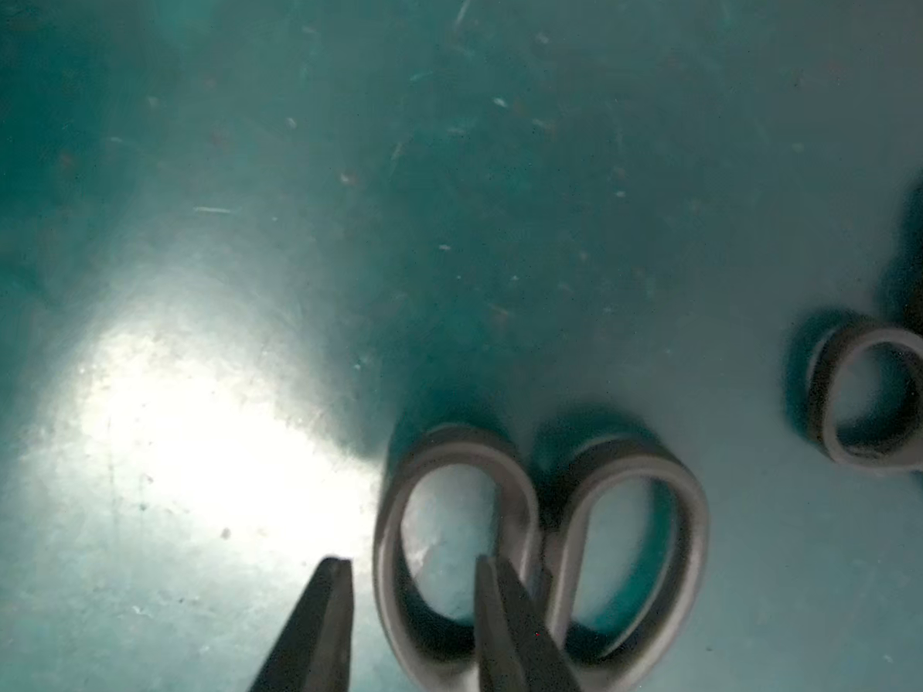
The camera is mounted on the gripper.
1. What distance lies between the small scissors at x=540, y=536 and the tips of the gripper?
40 millimeters
